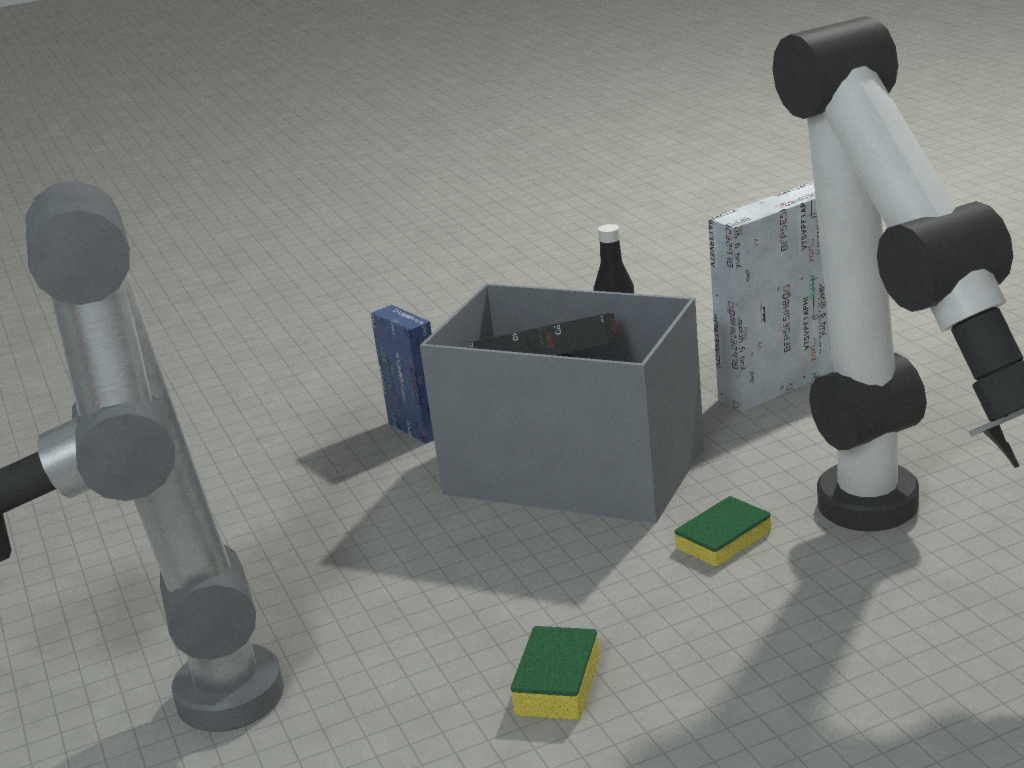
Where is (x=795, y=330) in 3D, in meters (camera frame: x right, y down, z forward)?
(0.400, -0.075, 2.087)

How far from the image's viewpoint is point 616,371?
1769 millimetres

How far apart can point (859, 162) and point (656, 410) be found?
404 millimetres

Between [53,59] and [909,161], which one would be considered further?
[53,59]

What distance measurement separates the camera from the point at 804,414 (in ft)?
6.75

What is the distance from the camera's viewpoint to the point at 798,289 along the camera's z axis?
6.771 ft

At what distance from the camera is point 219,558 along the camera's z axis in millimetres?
1527

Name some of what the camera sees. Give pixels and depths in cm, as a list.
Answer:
- box (557, 337): 190.6 cm

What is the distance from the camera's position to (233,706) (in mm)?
1559

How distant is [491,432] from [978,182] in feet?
4.44

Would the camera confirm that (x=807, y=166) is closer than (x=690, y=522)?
No

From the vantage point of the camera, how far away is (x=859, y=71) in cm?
159.2

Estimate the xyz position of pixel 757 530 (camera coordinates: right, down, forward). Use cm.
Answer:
(29.5, 17.6, 178.0)

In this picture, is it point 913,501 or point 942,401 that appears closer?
point 913,501

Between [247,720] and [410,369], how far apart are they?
630mm

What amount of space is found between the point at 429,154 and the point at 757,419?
1.49 meters

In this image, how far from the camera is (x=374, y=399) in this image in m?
2.25

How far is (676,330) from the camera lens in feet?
6.07
